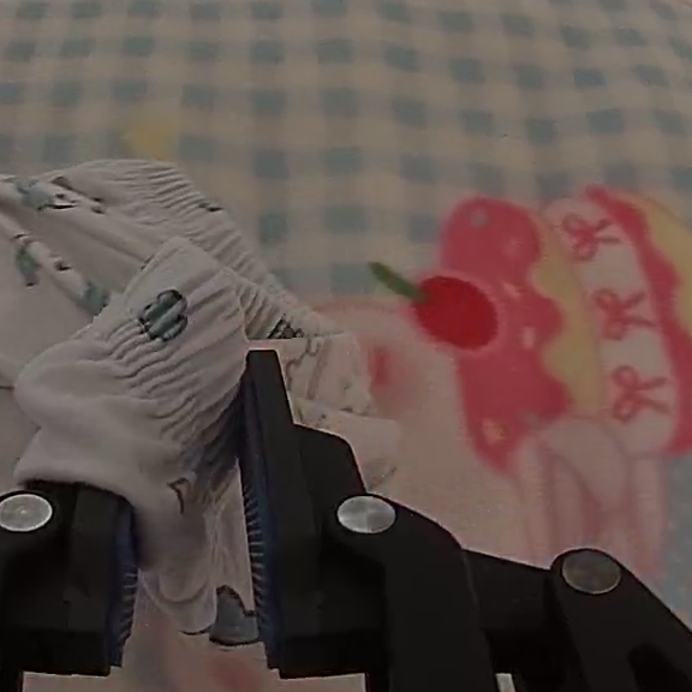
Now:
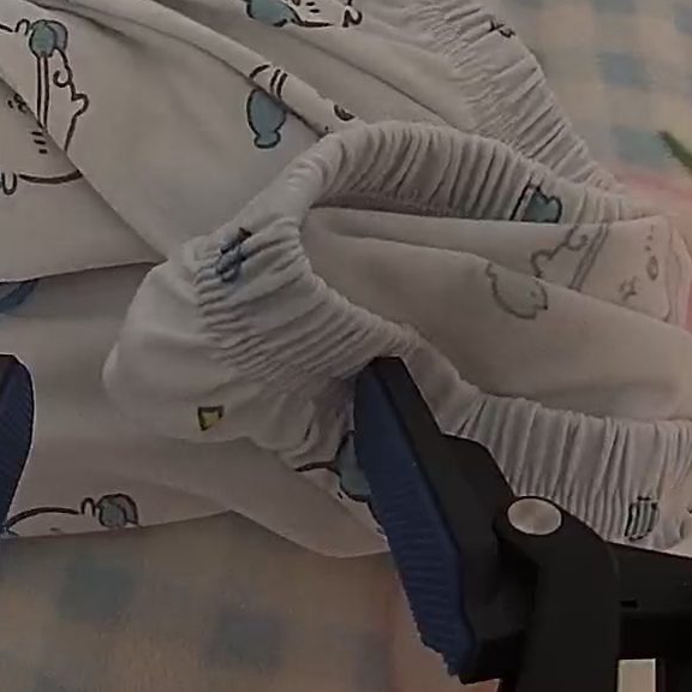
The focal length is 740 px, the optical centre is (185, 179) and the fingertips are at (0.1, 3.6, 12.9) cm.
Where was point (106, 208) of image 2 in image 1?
out of view
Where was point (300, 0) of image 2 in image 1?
[65, 198]
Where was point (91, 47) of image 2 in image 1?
out of view
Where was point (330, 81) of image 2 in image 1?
[79, 247]
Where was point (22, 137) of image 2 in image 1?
out of view
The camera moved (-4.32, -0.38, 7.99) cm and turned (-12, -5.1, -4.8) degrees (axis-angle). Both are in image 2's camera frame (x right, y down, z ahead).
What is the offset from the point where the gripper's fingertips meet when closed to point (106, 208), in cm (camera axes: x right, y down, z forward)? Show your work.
Match in image 1: out of view, so can't triangulate
Depth by eye ≈ 13.8 cm
Right of the camera = (x - centre x) × depth / focal length = (106 - 185) × 13.8 / 740 = -1.5 cm
Down from the camera = (y - centre y) × depth / focal length = (208 - 179) × 13.8 / 740 = 0.5 cm
Offset = (right, down, depth) - fingertips = (-1.5, 0.5, 13.8) - (0.1, 3.6, 12.9) = (-1.6, -3.1, 0.9) cm
Would closing now pinch that exact spot? no
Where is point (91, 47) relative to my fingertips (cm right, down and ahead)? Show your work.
Match in image 1: out of view, so can't triangulate
Depth by eye ≈ 14.1 cm
Right of the camera = (x - centre x) × depth / focal length = (91 - 185) × 14.1 / 740 = -1.8 cm
Down from the camera = (y - centre y) × depth / focal length = (47 - 179) × 14.1 / 740 = -2.5 cm
Offset = (right, down, depth) - fingertips = (-1.8, -2.5, 14.1) - (0.1, 3.6, 12.9) = (-1.9, -6.1, 1.2) cm
Would closing now pinch that exact spot? no
